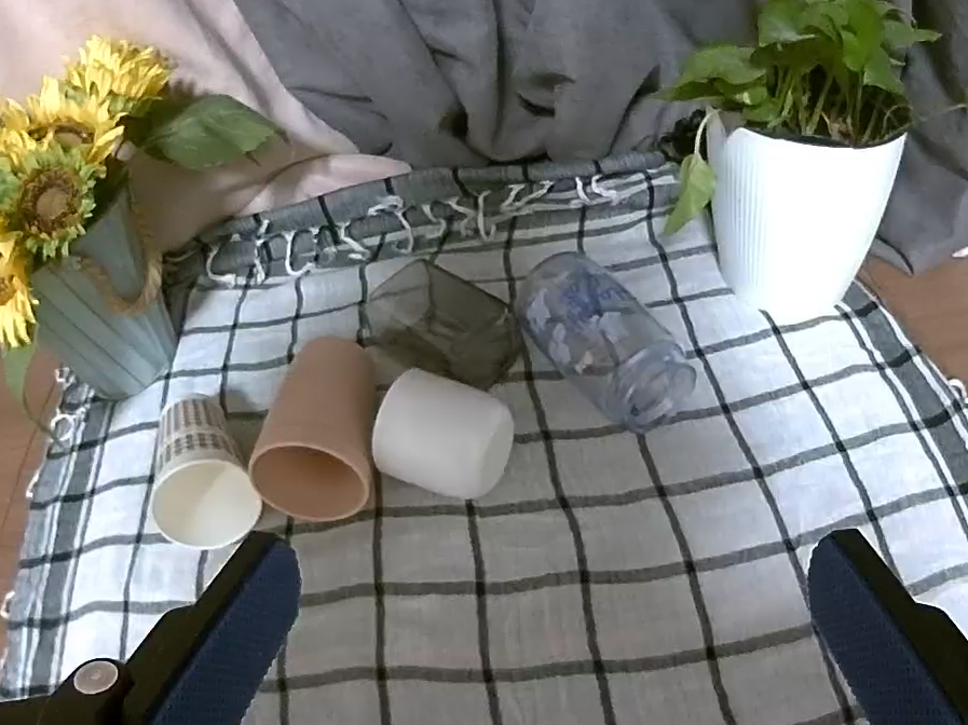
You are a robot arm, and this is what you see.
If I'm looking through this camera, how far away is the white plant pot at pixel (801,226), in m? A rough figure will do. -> The depth is 0.41m.
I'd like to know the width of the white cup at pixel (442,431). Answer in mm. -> Around 81mm, I'd say.
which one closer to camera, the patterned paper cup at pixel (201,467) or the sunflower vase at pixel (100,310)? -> The patterned paper cup, I think.
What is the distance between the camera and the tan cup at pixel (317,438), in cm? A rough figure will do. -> It's roughly 36cm from the lens.
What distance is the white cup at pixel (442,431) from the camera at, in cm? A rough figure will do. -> The white cup at pixel (442,431) sits about 37cm away.
